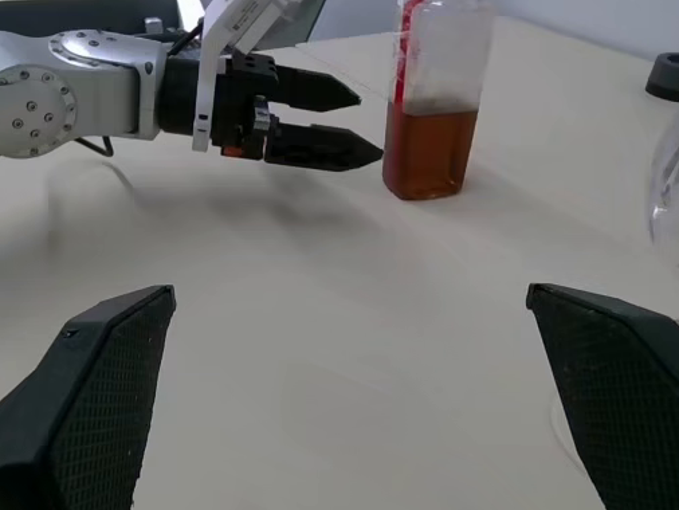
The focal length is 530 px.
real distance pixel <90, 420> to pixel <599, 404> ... 0.073 metres
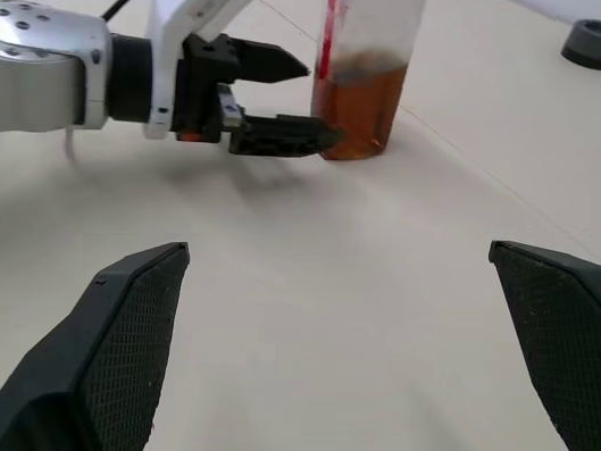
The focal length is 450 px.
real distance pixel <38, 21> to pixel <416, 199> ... 0.245 metres
